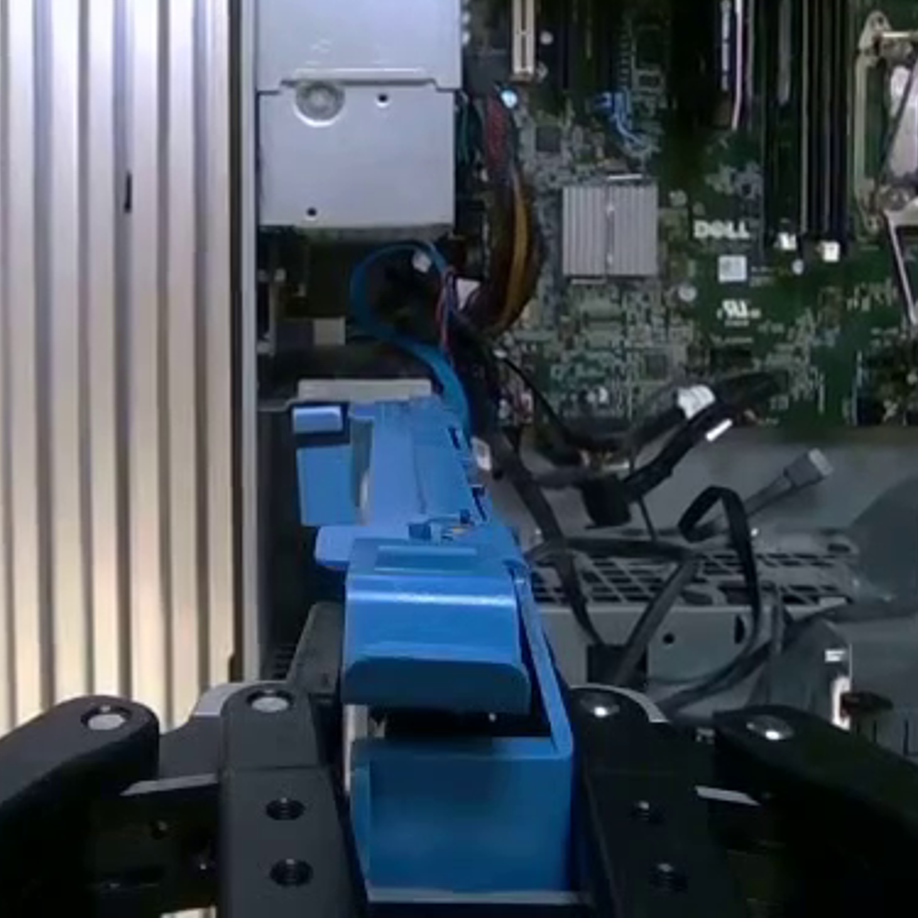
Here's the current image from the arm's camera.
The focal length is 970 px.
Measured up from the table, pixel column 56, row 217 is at 0 millimetres.
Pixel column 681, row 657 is 107 millimetres above the table.
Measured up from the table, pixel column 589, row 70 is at 29 millimetres.
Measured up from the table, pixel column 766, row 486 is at 19 millimetres.
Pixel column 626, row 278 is 27 millimetres above the table.
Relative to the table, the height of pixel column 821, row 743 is 378 millimetres.
